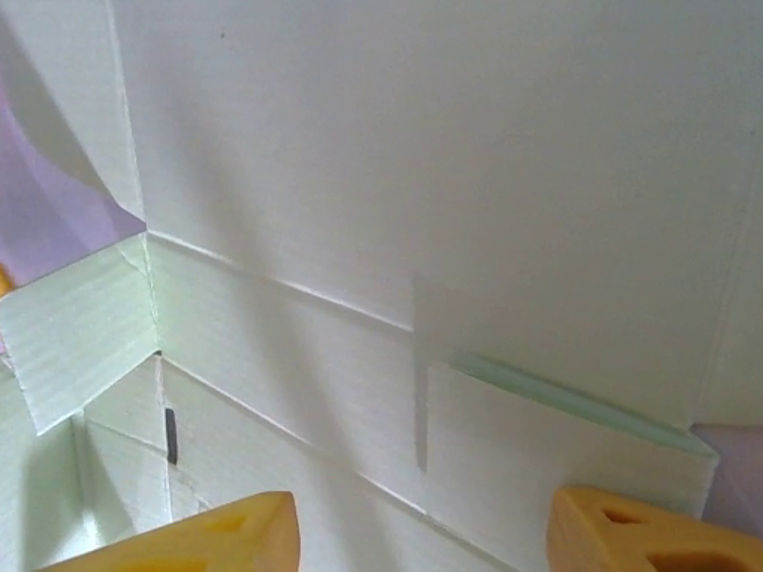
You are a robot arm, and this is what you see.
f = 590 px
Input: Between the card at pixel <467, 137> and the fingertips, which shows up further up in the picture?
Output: the card at pixel <467, 137>
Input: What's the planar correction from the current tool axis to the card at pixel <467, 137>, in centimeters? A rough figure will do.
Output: 1 cm to the right; 6 cm up
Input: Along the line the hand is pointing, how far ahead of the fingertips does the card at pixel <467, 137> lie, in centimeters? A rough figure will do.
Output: 2 cm
